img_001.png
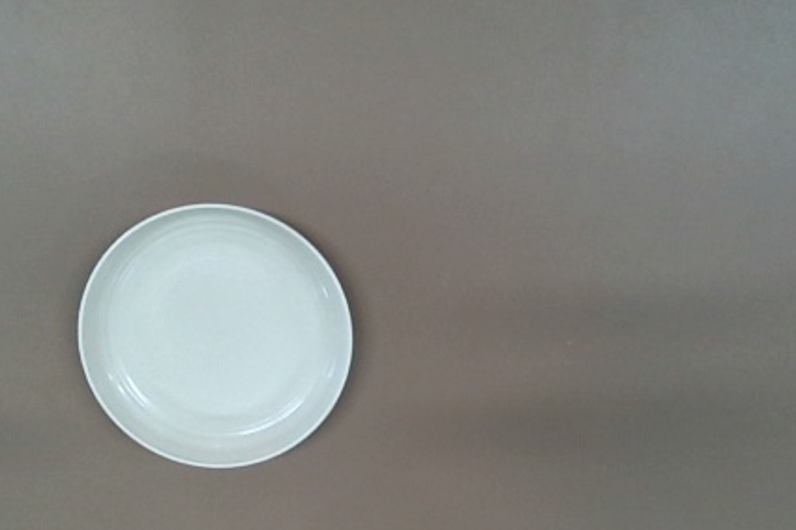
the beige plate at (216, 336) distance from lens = 0.55 m
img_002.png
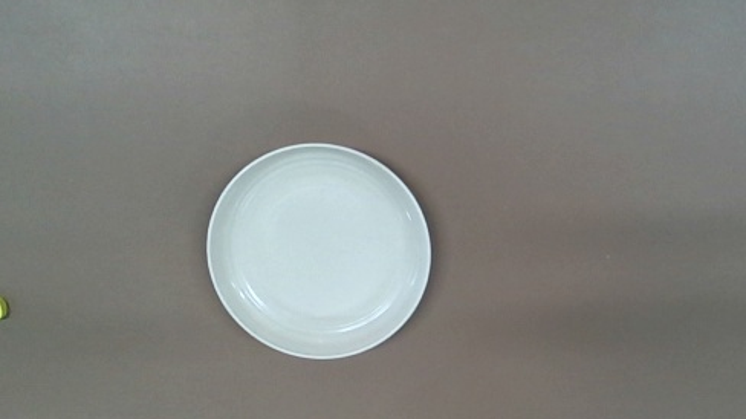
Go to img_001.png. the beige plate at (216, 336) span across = 0.20 m
